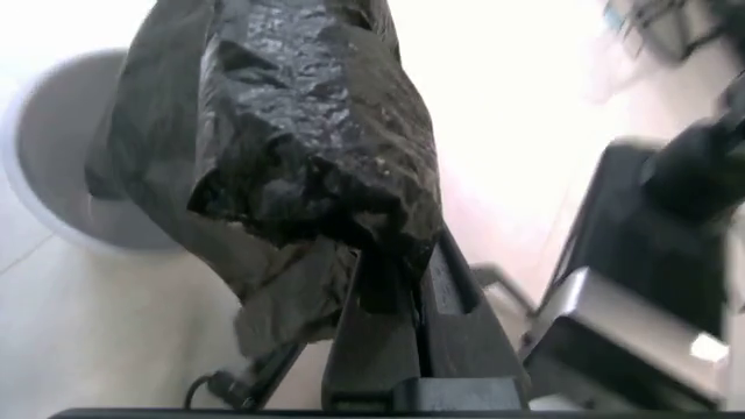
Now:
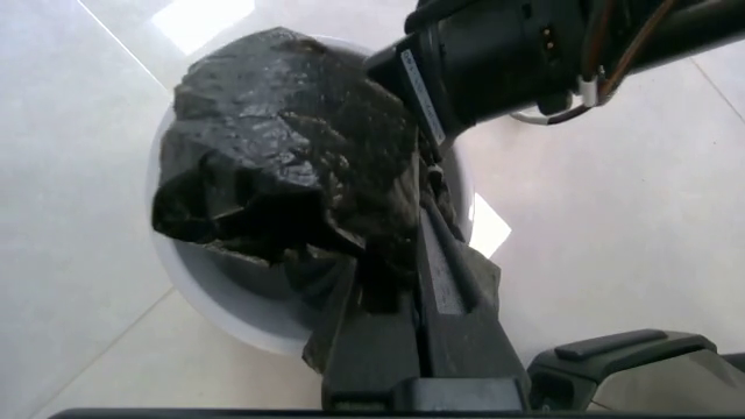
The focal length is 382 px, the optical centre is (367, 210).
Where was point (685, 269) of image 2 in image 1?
[476, 235]
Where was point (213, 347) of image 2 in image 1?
[77, 302]
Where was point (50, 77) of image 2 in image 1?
out of view
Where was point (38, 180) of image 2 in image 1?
out of view
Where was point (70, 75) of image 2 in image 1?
out of view
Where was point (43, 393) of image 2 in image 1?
out of view
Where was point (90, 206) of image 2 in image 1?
out of view
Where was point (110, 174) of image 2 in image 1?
out of view
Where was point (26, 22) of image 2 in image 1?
out of view
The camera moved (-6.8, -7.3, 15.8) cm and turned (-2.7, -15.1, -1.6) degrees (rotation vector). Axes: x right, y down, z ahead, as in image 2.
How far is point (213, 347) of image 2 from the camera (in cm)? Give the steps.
Match in image 1: (77, 302)
Lens distortion: small
With the camera's turn undone = (77, 302) rotated by (2.7, 15.1, 1.6) degrees = (212, 266)
Parallax in y = 266 - 347 = -81 px
Pixels from centre = 266 - 210 = 56 px
Depth = (focal length * move down - pixels from centre * move ahead) / parallax = (382 * (-7.3) - 56 * 15.8) / (-81) = (-2788.6 - 884.8) / (-81) = -3673.4 / (-81) = 45.4 cm
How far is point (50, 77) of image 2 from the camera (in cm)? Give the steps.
Match in image 1: out of view, so can't triangulate
Depth by eye ≈ 45.5 cm
